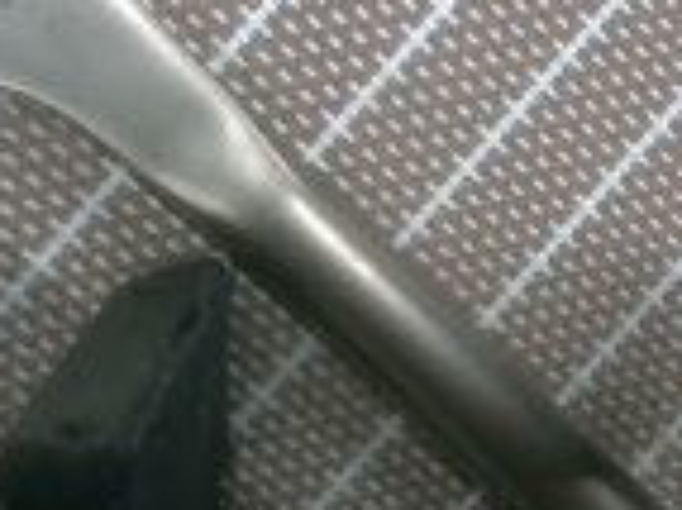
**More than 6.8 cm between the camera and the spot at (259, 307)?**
yep

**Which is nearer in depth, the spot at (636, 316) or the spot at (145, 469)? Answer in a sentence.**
Between the spot at (636, 316) and the spot at (145, 469), the one closer to the camera is the spot at (145, 469).

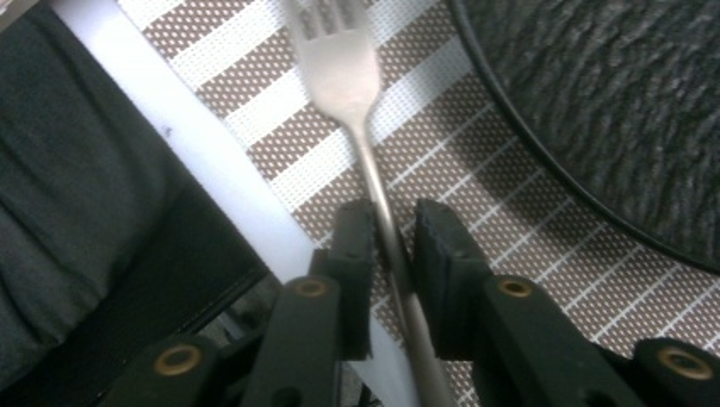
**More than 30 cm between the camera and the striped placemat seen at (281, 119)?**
nope

